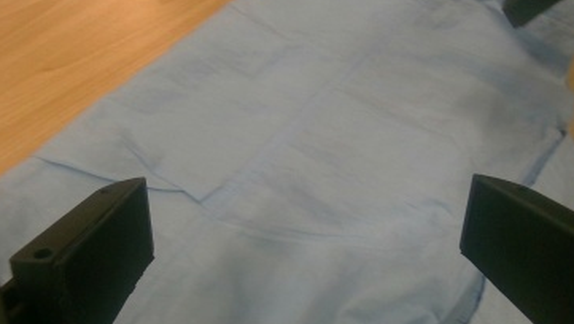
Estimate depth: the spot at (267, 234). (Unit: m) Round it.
Roughly 0.17m
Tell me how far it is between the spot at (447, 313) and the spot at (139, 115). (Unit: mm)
Roughly 191mm
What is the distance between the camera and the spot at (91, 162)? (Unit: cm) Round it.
Roughly 17cm
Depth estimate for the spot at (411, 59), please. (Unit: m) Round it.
Roughly 0.24m
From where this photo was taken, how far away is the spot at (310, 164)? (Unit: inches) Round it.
Roughly 8in
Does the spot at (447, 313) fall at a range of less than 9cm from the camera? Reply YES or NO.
NO
